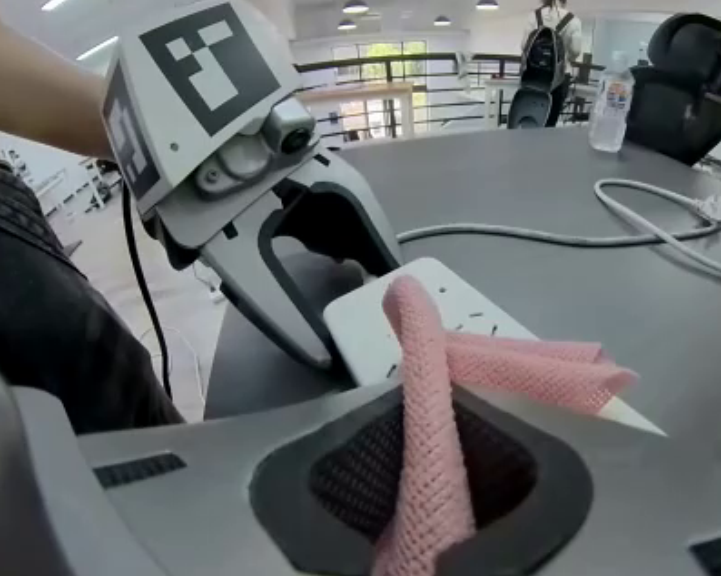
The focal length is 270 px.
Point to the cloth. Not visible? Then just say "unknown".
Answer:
(433, 398)
